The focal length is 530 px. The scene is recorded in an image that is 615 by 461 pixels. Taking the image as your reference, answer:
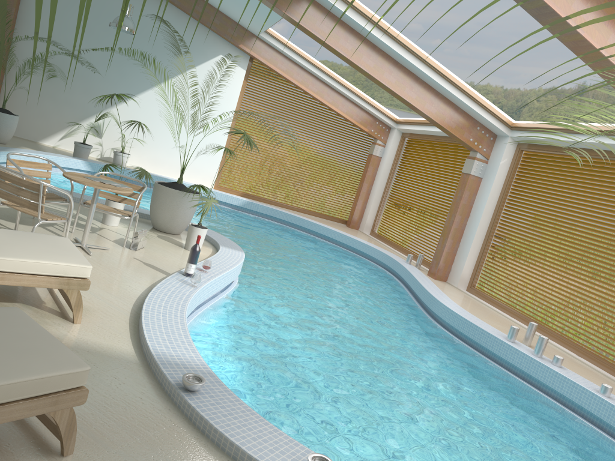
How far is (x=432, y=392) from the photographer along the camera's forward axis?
526 cm

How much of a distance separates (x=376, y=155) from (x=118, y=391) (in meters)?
12.8

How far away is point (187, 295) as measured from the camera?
4.83 meters

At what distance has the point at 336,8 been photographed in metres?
8.70

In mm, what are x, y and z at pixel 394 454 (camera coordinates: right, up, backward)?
(624, -1608, -3828)

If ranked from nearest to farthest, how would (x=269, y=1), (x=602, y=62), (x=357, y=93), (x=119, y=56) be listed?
(x=602, y=62) < (x=269, y=1) < (x=119, y=56) < (x=357, y=93)

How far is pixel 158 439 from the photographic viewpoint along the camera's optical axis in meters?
2.72

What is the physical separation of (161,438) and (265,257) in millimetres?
6417

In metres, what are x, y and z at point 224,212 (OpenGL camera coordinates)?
(-2.01, 0.44, -12.88)

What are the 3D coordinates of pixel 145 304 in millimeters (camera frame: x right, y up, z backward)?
(-1309, -598, -4292)

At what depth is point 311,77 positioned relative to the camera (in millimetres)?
14148

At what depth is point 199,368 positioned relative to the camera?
136 inches

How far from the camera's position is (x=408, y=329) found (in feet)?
24.0

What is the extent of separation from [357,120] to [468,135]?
16.4 feet

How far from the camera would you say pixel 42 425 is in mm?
2553

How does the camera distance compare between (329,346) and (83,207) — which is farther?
(83,207)

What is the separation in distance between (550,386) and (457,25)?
16.1 meters

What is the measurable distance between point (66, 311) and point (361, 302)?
4.92 m

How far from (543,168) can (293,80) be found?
698 centimetres

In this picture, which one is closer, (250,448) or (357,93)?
(250,448)

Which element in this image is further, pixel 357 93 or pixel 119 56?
pixel 357 93

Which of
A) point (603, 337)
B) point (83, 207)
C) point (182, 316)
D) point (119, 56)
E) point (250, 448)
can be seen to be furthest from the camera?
point (603, 337)

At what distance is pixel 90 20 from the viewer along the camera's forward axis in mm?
12775
